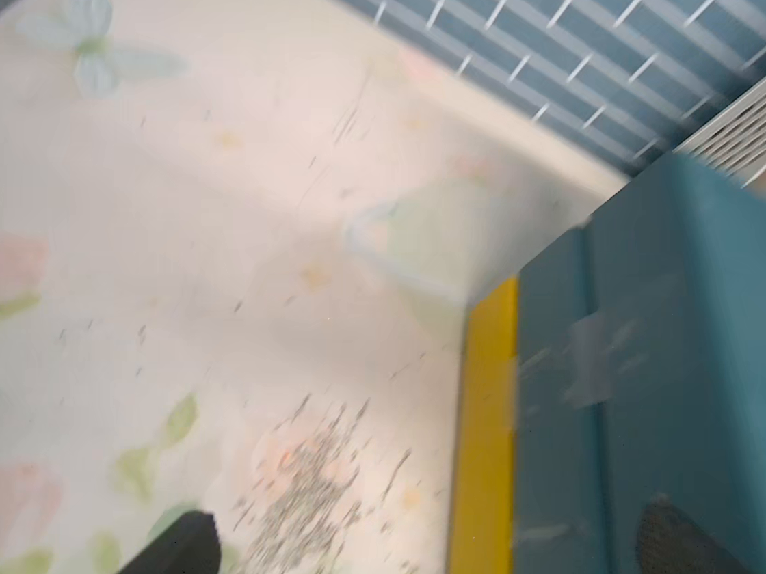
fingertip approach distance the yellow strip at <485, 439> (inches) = 6.7
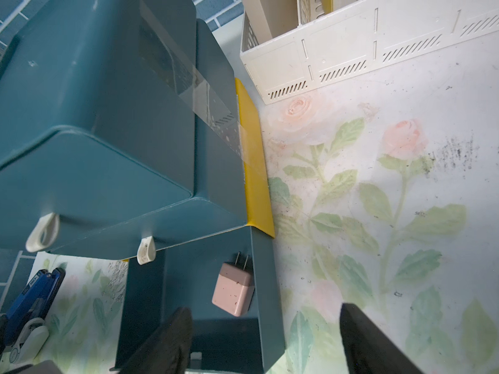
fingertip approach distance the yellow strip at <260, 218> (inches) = 5.2
